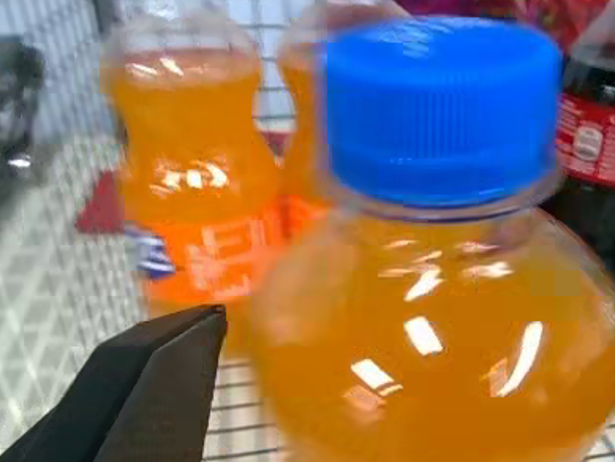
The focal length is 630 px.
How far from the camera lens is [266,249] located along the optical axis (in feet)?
0.817

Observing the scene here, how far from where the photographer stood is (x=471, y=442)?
0.253 ft

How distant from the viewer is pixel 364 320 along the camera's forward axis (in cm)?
8.2

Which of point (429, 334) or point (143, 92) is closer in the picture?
point (429, 334)

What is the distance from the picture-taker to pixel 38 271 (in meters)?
0.338

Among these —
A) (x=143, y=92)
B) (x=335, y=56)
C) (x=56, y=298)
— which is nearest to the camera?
(x=335, y=56)

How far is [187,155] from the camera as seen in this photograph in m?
0.229

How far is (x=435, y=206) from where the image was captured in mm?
71

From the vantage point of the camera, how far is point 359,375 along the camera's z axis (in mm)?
80

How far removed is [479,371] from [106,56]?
18.7 centimetres

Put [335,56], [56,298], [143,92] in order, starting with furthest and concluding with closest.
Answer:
[56,298] > [143,92] > [335,56]

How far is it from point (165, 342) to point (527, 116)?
52 millimetres

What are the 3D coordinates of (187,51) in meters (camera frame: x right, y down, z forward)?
(-0.040, -0.061, 0.222)

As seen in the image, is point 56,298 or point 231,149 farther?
point 56,298

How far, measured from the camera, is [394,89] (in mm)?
65

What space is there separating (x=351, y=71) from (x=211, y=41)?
0.170 meters

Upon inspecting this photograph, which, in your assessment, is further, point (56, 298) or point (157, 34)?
point (56, 298)

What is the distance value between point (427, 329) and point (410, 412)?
0.011m

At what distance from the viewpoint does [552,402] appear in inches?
3.06

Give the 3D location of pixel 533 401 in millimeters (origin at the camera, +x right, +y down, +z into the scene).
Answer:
(29, 22, 77)

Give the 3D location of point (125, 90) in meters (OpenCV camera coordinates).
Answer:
(-0.060, -0.046, 0.220)

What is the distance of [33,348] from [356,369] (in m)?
0.241
